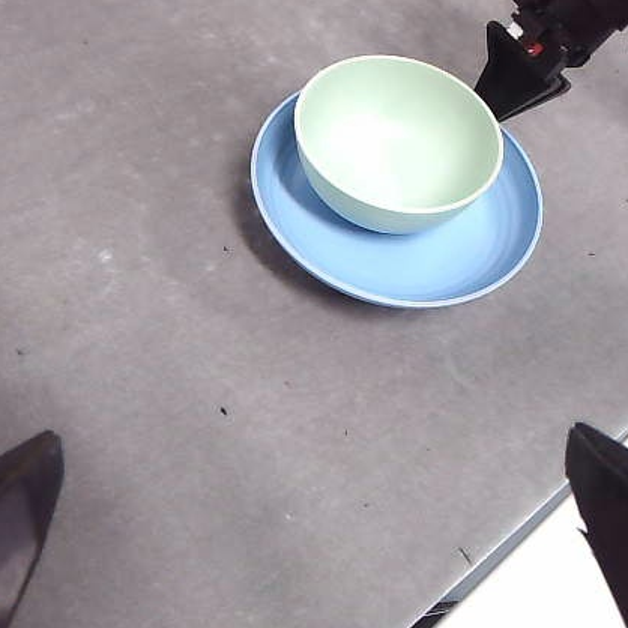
After mirroring the image left-to-right, is the blue plate @ [451, 263] on the left or right side? left
If the camera wanted to lean toward the blue plate @ [451, 263], which way would it lean, right or left? right
